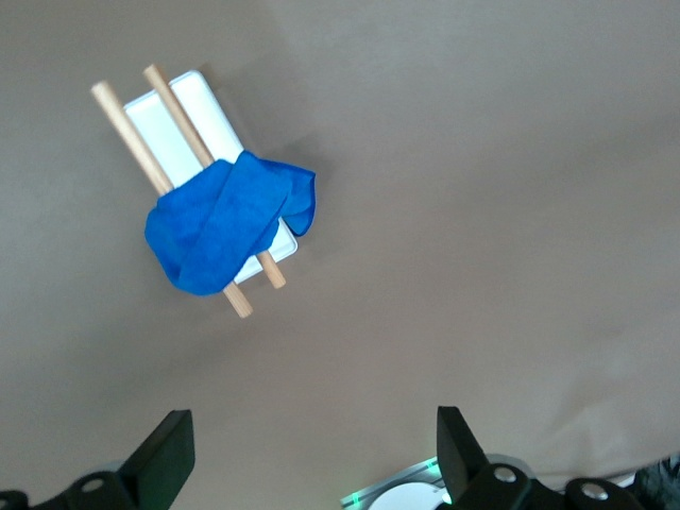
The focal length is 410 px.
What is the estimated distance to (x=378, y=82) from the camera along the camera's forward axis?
1.637 ft

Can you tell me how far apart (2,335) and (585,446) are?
2.975 feet

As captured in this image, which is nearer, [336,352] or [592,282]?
[336,352]

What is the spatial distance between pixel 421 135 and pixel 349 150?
0.314ft

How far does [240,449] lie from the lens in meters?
0.601

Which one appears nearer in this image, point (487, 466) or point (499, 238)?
point (487, 466)

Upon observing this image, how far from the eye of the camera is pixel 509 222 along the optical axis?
22.77 inches

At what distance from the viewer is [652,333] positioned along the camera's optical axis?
2.226 ft

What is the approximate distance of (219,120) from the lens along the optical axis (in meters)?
0.477

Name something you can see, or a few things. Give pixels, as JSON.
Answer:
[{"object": "rack", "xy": [186, 103]}]

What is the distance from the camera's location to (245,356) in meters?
0.564

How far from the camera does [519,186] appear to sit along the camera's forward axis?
1.859 feet

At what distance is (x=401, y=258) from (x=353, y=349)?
147 mm

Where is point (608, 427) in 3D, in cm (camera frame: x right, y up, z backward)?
(46.7, -29.6, -71.8)

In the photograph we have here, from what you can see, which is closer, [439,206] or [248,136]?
[248,136]

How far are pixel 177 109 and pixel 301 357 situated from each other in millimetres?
355

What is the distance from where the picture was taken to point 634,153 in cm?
58.5

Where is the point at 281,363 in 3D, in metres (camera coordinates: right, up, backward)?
(-0.087, -0.146, -0.576)
